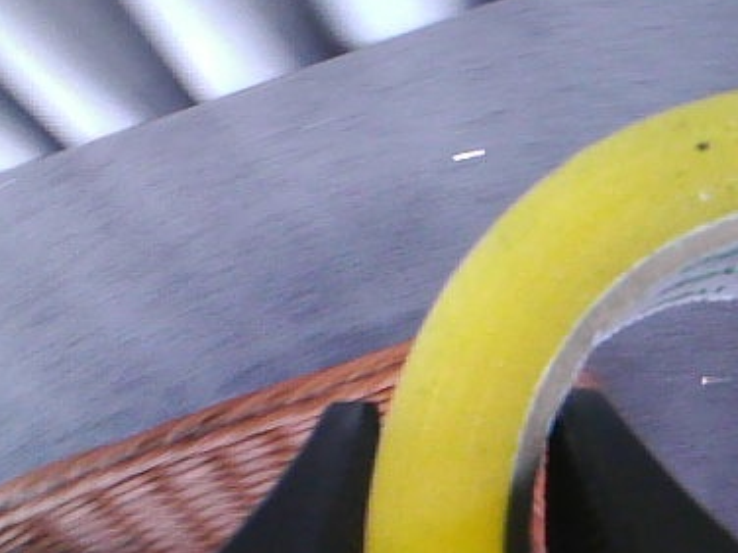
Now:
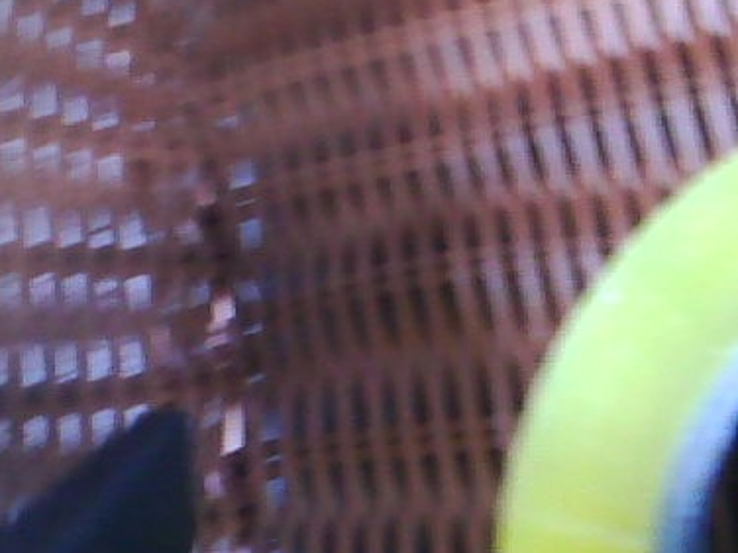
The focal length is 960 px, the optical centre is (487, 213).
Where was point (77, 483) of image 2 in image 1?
on the gripper
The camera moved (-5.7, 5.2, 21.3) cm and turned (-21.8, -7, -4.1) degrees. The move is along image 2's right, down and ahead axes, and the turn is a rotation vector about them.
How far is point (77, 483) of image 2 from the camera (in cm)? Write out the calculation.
Match in image 1: it moves with the camera, so can't triangulate
Estimated depth ≈ 8.4 cm
